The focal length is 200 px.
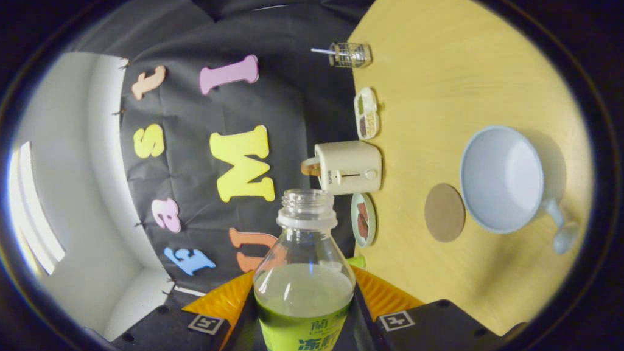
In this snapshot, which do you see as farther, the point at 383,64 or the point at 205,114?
the point at 205,114

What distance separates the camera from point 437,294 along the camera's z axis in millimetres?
205

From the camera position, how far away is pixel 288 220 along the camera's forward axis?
4.10 inches

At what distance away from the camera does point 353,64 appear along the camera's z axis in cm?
49.0

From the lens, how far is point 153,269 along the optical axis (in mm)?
967

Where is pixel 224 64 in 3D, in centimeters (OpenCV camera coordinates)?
(-37.8, -58.0, 67.4)

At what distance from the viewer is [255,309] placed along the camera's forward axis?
0.090 meters

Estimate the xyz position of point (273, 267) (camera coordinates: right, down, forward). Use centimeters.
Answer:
(-2.2, 6.0, 9.8)

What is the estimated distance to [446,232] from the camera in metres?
0.240

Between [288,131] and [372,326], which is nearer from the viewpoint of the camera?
[372,326]

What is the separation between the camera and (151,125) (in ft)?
2.422

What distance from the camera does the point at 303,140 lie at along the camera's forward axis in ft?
2.470

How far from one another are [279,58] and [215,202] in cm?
78.6

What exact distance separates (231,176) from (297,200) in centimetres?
76.9

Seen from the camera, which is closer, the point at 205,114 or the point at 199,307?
the point at 199,307

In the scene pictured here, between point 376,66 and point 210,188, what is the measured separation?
85.9cm

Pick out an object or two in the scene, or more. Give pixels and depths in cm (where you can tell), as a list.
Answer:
- window [35,208]
- cream toaster [349,167]: 47.1 cm
- pale blue cup [503,179]
- small green dish [364,219]
- clear plastic bottle [304,281]
- round brown coaster [444,212]: 25.8 cm

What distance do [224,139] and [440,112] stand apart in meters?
0.771
